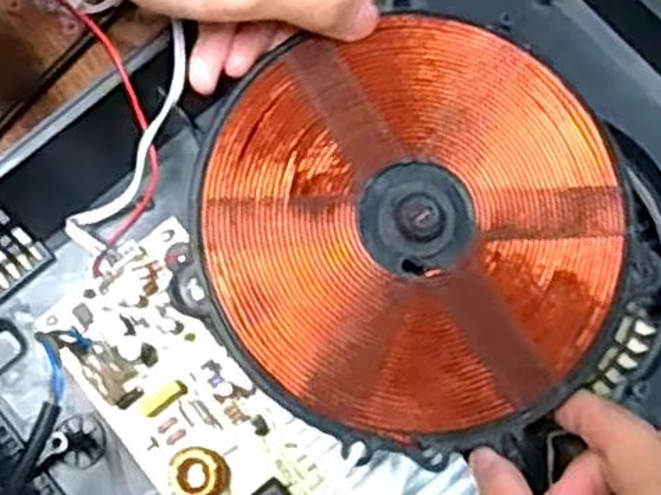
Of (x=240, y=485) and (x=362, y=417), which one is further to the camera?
(x=240, y=485)

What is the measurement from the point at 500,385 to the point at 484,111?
100mm

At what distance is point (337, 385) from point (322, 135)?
0.293ft

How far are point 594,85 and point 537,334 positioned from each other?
0.13 metres

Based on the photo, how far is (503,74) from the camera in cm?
35.0

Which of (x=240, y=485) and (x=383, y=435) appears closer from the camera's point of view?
(x=383, y=435)

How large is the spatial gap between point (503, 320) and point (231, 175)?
108 mm

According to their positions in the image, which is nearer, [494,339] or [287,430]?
[494,339]

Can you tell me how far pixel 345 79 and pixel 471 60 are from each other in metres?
0.05

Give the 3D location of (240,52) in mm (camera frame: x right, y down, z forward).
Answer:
(-33, -72, 338)

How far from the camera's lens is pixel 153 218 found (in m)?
0.39

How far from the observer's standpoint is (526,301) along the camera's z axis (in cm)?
33.3

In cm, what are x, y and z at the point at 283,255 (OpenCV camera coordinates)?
(-1.7, 0.3, 33.1)

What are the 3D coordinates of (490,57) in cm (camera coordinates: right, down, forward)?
(6.0, -7.1, 34.9)

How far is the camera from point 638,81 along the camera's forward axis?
39.5cm

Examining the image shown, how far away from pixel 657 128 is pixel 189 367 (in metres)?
0.22

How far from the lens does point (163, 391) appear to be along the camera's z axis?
37.0 cm

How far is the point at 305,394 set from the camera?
12.83 inches

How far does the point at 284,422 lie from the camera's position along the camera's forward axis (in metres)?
0.37

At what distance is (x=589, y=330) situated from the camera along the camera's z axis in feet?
1.10

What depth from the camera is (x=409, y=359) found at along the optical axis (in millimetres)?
329
